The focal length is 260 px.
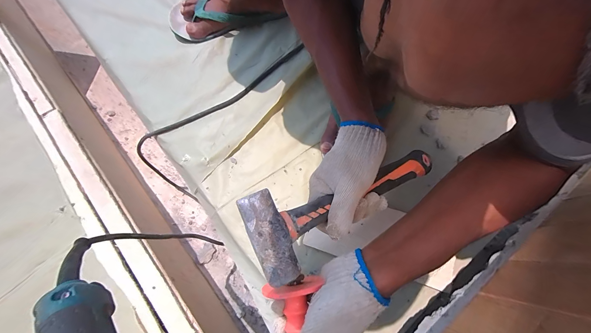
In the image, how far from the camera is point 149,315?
1.337ft

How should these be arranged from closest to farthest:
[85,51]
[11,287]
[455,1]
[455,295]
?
[455,1] → [455,295] → [11,287] → [85,51]

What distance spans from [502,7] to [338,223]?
245mm

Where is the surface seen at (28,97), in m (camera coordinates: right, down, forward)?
(-0.519, -0.133, 0.505)

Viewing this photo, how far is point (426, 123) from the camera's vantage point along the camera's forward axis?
0.502m

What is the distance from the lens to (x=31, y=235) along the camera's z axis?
1.395 feet

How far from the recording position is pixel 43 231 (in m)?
0.426

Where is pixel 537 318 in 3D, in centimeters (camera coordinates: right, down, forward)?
(18.5, 11.6, 19.9)

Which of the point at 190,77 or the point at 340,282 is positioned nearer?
the point at 340,282

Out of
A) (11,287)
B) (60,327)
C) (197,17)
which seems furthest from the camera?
(197,17)

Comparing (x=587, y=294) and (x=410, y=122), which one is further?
(x=410, y=122)

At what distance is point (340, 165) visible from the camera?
1.037ft

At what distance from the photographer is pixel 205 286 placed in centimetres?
60.9

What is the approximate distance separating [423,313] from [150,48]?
0.725m

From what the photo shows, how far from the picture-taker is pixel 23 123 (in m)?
0.493

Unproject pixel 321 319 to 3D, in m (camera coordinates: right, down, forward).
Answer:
(0.026, 0.153, 0.260)

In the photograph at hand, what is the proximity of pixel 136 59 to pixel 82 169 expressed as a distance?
0.837 feet

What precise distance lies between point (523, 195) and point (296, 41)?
1.531ft

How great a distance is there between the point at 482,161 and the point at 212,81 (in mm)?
485

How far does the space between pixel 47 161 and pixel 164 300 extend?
33.3 centimetres

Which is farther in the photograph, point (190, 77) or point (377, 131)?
point (190, 77)

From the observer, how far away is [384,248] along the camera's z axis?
286mm

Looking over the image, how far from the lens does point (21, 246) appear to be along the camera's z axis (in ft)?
1.384
